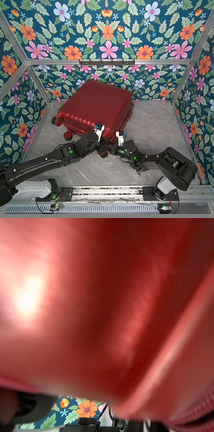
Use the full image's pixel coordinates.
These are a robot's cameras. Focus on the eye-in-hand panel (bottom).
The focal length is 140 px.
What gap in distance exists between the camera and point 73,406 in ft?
2.364

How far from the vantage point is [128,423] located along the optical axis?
7.0cm

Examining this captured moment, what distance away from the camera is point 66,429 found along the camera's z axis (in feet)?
1.229

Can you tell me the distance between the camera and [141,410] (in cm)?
5.6

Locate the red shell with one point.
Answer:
(87, 287)

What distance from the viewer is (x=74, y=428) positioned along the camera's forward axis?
374 mm

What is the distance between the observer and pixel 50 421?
0.690 meters
